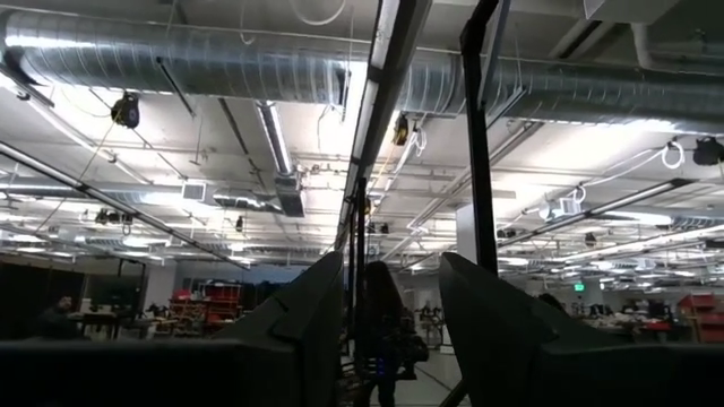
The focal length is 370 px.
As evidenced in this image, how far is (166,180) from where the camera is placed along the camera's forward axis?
16.476 feet

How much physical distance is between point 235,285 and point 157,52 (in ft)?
13.164

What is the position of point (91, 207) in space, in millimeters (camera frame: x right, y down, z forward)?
(-4192, 11, 5567)

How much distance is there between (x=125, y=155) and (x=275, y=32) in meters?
3.121

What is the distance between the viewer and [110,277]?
5428 millimetres

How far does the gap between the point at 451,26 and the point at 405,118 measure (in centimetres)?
109.7

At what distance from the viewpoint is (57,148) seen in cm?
417.2

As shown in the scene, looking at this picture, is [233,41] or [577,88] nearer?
[233,41]

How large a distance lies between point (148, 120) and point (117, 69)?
1.470 metres

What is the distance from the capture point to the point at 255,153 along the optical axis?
441.0 centimetres

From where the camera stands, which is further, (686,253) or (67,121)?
(686,253)

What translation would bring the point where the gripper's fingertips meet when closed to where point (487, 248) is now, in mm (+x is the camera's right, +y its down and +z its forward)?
(259, 72, 693)

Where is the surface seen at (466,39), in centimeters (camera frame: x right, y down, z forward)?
(28.0, -45.9, 99.7)

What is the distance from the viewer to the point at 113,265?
18.245ft

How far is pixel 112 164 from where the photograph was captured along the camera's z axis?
15.022ft

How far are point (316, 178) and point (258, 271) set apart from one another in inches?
80.91

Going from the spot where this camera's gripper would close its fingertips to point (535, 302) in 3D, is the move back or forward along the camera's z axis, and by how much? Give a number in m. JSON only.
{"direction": "back", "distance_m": 0.037}

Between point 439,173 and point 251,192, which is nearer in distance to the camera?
point 439,173

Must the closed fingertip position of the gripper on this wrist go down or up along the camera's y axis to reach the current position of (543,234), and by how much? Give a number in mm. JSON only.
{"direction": "down", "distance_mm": 424}

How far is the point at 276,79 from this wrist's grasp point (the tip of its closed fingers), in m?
2.603

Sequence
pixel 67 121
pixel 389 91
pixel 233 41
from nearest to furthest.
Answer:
1. pixel 389 91
2. pixel 233 41
3. pixel 67 121

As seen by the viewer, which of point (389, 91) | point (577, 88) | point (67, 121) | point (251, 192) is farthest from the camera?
point (251, 192)

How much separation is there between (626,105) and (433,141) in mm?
1776

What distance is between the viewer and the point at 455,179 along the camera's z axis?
4830mm

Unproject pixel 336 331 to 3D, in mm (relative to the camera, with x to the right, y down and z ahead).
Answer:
(-7, 30, 88)

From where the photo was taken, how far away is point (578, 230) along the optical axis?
18.836 ft

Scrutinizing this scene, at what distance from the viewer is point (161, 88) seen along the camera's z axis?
2.547m
